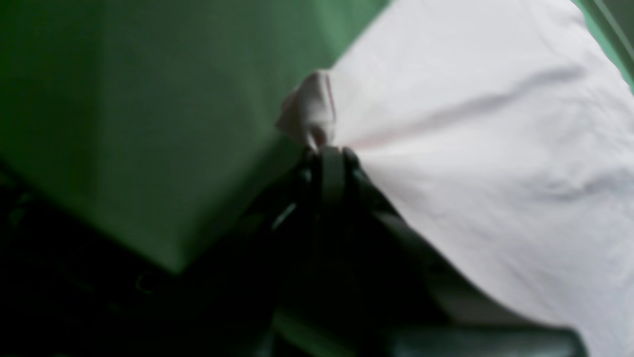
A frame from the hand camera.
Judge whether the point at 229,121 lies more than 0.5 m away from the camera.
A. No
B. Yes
A
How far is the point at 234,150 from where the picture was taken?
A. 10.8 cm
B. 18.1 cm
B
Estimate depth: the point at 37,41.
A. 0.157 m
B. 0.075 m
A
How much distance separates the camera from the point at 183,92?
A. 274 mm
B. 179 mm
B
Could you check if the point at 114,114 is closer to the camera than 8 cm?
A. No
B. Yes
A
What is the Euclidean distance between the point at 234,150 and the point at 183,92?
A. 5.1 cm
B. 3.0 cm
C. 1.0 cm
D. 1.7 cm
A
